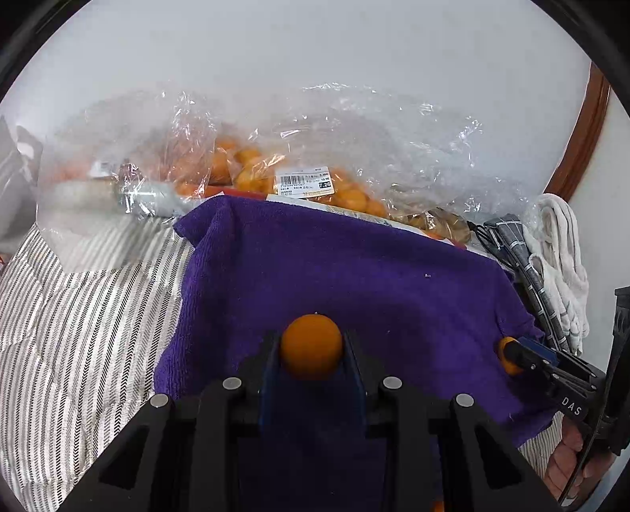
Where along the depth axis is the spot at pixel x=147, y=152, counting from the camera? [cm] 17.0 centimetres
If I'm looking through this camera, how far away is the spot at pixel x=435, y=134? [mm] 259 millimetres
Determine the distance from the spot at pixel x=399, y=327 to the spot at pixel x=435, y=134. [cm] 24.5 centimetres
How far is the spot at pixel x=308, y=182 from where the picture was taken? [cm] 24.6 centimetres
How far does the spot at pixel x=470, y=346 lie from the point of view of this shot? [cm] 18.3 centimetres
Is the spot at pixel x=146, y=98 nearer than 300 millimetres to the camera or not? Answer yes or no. yes
